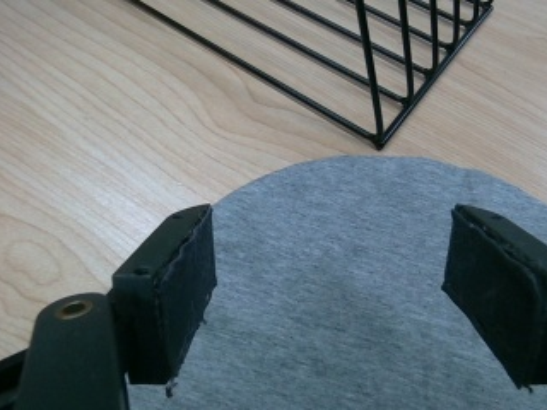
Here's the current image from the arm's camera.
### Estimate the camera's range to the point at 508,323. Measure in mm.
Looks like 72mm.

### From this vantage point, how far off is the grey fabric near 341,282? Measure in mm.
Looks like 140mm.

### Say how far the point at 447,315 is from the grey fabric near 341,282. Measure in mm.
That's roughly 41mm.

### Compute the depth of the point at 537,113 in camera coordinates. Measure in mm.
It's 196mm away.

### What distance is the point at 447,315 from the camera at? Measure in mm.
I'd estimate 134mm.

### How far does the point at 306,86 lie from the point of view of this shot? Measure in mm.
198mm.

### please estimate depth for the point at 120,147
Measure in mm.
The camera is 173mm from the point at 120,147.

